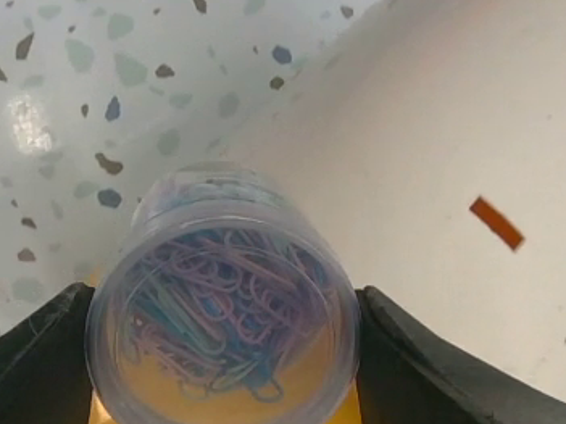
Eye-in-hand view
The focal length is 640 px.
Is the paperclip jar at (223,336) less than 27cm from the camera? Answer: Yes
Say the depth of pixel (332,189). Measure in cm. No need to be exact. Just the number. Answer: 24
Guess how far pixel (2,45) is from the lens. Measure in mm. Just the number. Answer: 367
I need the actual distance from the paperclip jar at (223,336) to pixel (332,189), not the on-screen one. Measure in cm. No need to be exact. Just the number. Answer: 11
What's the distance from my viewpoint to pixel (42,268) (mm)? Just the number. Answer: 390
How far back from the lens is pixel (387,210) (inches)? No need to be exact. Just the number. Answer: 9
